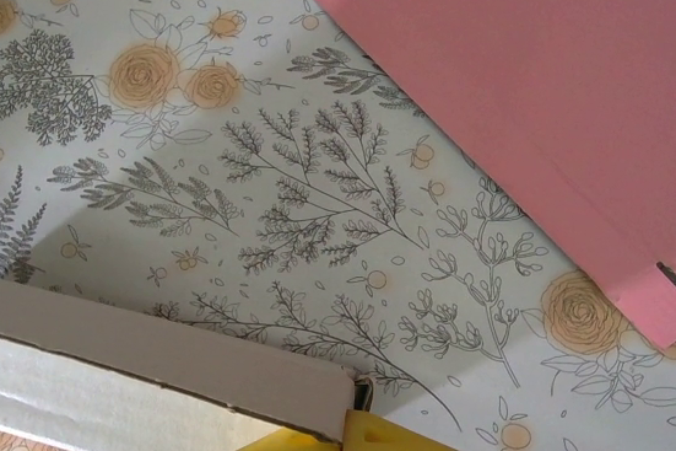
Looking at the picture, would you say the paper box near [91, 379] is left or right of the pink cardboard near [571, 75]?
left
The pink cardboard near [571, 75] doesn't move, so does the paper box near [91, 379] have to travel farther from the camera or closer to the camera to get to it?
farther
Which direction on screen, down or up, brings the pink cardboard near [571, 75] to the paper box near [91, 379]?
down
